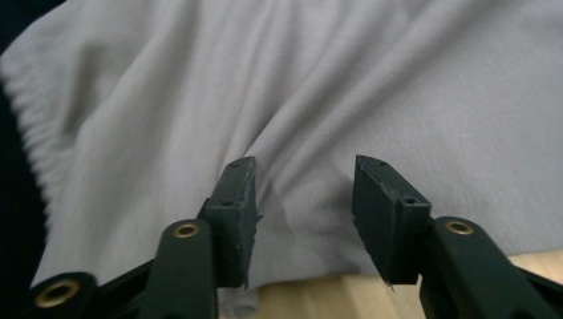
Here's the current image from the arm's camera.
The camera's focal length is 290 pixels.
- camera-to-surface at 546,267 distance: 0.112 m.
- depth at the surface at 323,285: 0.125 m.
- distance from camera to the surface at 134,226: 0.140 m.
